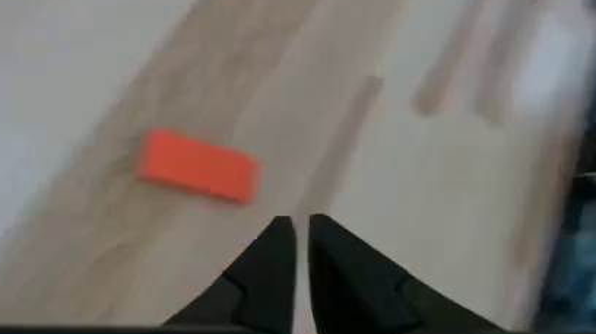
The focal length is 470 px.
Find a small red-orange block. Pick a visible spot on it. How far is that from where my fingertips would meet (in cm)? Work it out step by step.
Where the fingertips would meet: at (304, 238), depth ≈ 11.0 cm
Small red-orange block: at (187, 164), depth ≈ 19.7 cm
Forward = object depth − fingertip depth = 19.7 − 11.0 = 8.7 cm
Right of the fingertips ≈ -4.0 cm
Down from the fingertips ≈ -1.6 cm
Total distance = √(forward² + right² + down²) = √(8.7² + (-4.0)² + (-1.6)²) = 9.7 cm
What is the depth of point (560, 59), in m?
0.316
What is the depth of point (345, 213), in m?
0.226
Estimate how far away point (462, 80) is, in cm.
27.6
